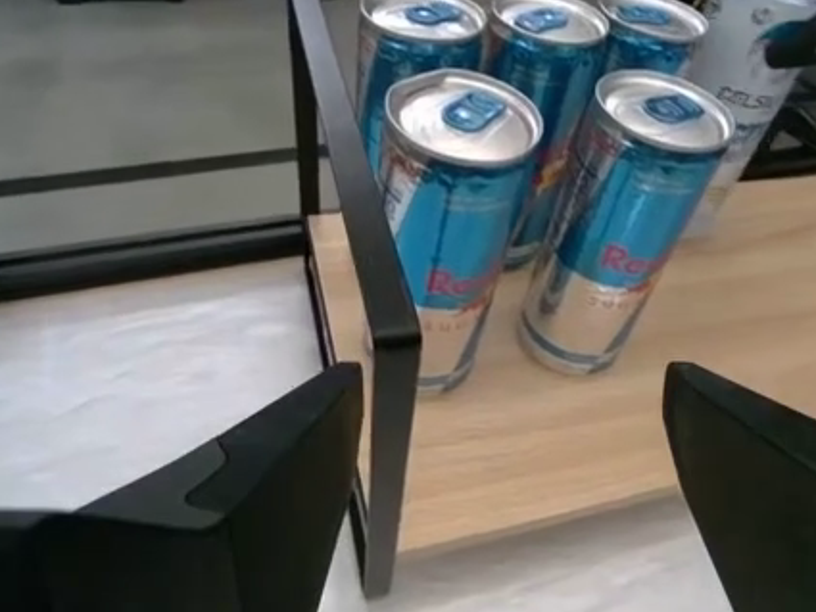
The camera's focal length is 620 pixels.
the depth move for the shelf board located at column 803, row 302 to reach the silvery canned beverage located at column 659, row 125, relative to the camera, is closer
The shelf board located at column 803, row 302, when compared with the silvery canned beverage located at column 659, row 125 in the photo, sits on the right.
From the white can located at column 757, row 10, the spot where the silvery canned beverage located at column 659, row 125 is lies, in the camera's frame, 7 cm left, 7 cm down and 6 cm back.
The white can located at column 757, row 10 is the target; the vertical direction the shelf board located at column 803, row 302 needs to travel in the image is up.
